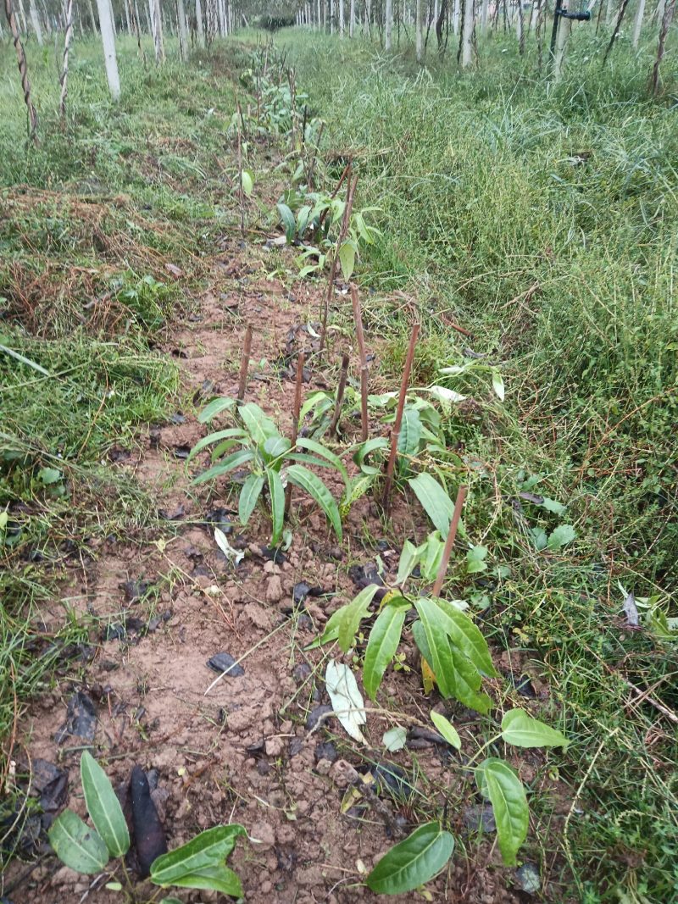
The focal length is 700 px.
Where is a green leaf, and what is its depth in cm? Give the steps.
Location: (104, 806)
Edges: (83, 751), (122, 855)
Size in pixels = √((122 − 83)² + (855 − 751)²) = 111 px
True size ≈ 12.6 cm
Distance = focal length × true size ÷ size in pixels = 700 × 12.6 ÷ 111 = 79.5 cm
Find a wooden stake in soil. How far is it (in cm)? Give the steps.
Location: (400, 418)
Edges: (387, 513), (416, 324)
Size in pixels = √((416 − 387)² + (513 − 324)²) = 191 px
True size ≈ 31.3 cm
Distance = focal length × true size ÷ size in pixels = 700 × 31.3 ÷ 191 = 114.7 cm
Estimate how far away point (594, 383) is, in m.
1.45
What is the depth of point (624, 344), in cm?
142.0
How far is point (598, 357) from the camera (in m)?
1.47
